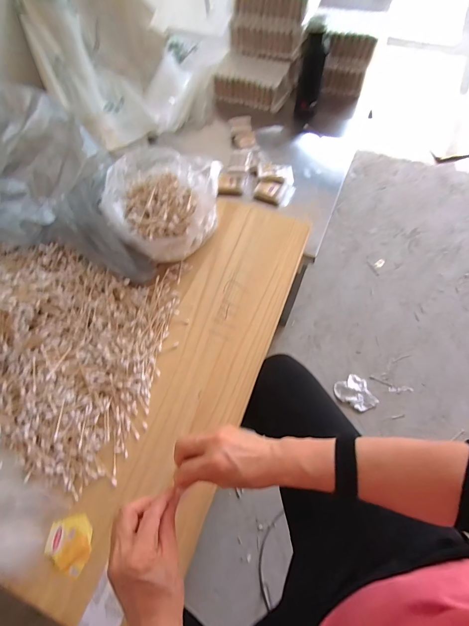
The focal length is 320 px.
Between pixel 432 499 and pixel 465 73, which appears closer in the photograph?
pixel 432 499

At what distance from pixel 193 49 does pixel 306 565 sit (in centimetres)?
136.7

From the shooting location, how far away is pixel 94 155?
697 mm

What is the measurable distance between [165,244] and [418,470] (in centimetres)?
46.4

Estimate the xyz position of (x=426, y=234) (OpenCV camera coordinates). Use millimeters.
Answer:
(710, -287, 1180)

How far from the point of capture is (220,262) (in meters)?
0.653

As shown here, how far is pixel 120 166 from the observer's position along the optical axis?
0.591 m

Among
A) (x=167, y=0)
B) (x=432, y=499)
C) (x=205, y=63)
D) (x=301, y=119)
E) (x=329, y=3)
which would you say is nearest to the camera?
(x=432, y=499)

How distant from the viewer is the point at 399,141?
1.426m

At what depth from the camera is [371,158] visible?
135.5 centimetres

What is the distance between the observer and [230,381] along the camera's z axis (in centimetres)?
55.5

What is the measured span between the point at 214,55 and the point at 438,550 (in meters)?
1.347

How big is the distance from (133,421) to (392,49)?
1.982 m

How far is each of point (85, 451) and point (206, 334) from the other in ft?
0.887

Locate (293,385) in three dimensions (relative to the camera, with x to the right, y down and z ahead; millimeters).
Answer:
(101, 122, 541)

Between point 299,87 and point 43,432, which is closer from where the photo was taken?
point 43,432

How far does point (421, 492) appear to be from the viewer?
296 mm

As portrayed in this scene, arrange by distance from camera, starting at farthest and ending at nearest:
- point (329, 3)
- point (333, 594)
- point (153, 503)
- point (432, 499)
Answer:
point (329, 3), point (333, 594), point (153, 503), point (432, 499)

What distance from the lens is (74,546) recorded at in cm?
46.5

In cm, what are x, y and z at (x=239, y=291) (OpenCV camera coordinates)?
(0.9, -4.1, 62.7)

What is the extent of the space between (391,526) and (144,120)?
988 mm

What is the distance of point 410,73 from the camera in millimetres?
1496

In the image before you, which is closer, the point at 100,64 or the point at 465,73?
the point at 100,64
